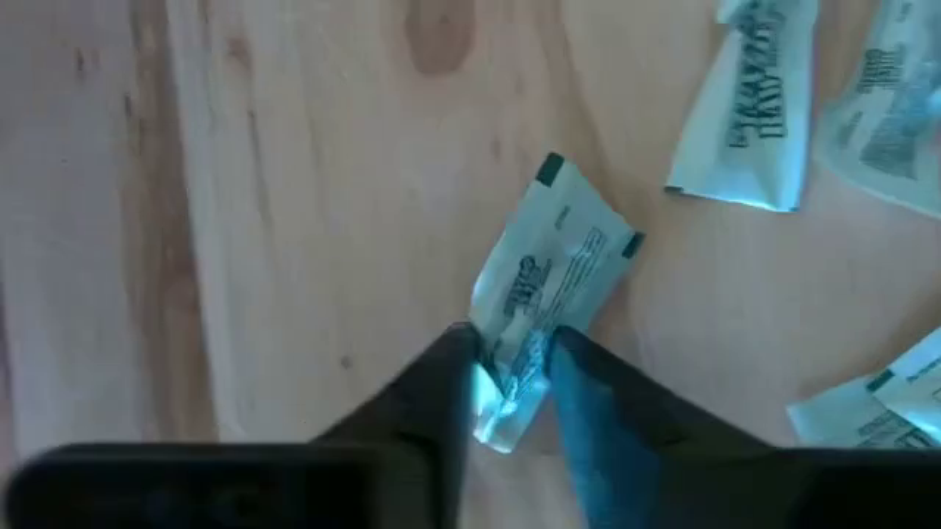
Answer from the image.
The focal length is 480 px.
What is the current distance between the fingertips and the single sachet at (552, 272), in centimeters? 2.1
